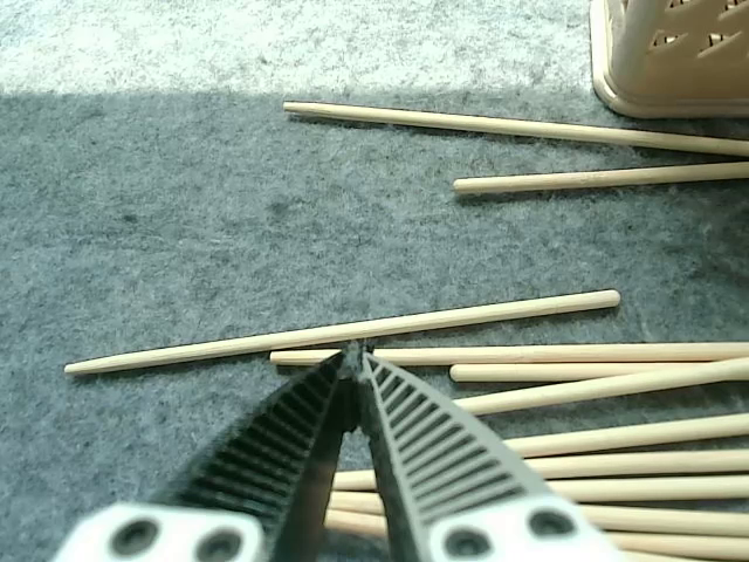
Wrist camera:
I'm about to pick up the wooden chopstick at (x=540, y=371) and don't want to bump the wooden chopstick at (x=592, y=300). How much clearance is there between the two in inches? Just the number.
0.5
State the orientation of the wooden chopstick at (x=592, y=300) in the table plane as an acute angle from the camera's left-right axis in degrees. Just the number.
5
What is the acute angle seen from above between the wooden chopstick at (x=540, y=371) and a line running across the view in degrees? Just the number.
1
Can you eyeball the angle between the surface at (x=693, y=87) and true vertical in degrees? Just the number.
2
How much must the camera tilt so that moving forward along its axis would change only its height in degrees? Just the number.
25
